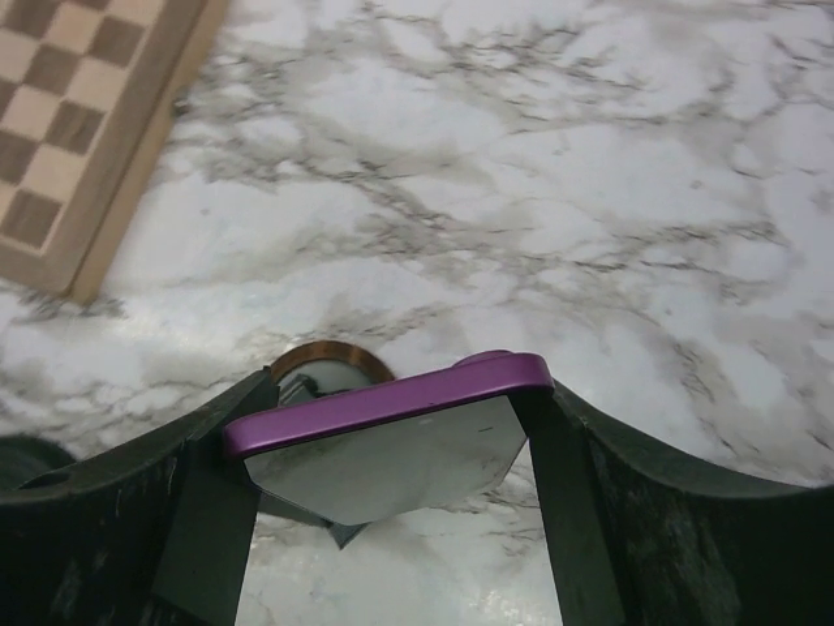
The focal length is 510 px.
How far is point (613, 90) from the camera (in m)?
0.332
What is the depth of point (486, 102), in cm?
33.2
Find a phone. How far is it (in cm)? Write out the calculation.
Position in the image: (374, 453)
Edge pixels: (254, 484), (515, 415)
Size in the image = √((515 - 254)² + (484 - 415)²) = 270 px
Actual size ≈ 6.6 cm
Depth = focal length × actual size / size in the image = 510 × 6.6 / 270 = 12.5 cm
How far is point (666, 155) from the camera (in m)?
0.324
